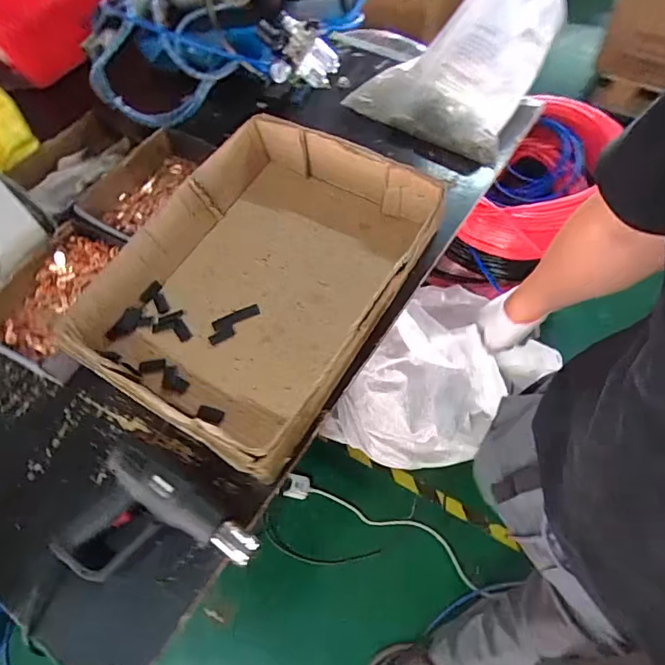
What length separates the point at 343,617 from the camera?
4.187 ft

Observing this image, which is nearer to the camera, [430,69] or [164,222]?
[164,222]

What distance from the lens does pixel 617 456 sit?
327 mm

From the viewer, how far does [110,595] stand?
0.613m

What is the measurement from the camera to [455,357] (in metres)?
1.147

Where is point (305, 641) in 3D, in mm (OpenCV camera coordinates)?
(-71, 804, 1251)

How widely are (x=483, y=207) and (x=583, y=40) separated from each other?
5.547 ft

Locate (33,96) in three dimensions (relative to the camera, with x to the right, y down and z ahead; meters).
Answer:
(-0.578, -0.456, 0.930)

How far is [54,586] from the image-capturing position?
634 millimetres

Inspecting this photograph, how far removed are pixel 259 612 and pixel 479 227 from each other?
113.6 centimetres

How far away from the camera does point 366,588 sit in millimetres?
1302

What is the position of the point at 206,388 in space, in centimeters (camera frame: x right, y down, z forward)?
(-19.0, 8.4, 72.8)

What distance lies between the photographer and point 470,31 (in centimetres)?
89.5

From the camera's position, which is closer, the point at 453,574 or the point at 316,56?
the point at 316,56

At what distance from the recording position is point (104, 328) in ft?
2.453

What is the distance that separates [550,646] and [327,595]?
0.815m

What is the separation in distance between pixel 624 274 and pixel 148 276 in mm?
674

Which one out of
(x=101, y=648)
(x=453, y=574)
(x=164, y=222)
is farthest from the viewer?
(x=453, y=574)

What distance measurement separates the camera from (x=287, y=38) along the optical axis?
0.826m

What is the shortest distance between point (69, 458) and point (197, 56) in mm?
733

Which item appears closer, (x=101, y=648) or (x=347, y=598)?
(x=101, y=648)

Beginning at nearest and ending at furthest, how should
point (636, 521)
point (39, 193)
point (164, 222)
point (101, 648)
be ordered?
point (636, 521) < point (101, 648) < point (164, 222) < point (39, 193)

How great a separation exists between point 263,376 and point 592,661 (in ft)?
1.732
